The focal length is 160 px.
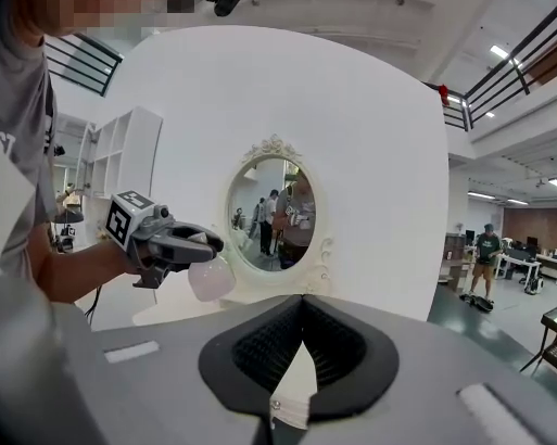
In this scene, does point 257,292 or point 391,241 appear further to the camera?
point 257,292

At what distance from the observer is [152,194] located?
3.652ft

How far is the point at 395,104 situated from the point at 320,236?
776mm

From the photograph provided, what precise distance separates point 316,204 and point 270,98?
25.55 inches

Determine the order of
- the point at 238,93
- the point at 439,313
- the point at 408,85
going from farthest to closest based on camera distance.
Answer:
the point at 439,313
the point at 238,93
the point at 408,85

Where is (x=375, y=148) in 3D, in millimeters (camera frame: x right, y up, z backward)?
(446, 348, -638)

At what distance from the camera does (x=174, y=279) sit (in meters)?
1.07

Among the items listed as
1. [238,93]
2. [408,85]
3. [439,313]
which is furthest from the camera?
[439,313]

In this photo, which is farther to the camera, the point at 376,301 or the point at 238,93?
the point at 238,93

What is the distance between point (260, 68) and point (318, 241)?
3.523 ft

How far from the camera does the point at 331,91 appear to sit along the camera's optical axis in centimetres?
66.9

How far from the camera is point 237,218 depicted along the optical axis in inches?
35.50

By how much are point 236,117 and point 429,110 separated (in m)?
1.08

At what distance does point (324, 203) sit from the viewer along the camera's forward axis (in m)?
0.69

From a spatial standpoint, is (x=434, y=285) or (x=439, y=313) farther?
(x=439, y=313)

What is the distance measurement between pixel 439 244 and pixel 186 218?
57.12 inches

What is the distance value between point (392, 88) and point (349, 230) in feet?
2.62

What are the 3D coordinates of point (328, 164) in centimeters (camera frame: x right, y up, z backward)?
(22.9, 27.2, -71.0)

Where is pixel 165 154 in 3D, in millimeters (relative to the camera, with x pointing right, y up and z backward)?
(-837, 475, -1046)

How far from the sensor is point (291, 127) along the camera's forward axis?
29.47 inches

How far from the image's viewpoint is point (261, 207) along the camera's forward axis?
2.779 ft

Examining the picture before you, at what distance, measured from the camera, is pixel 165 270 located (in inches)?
9.94

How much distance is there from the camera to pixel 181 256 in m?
0.22
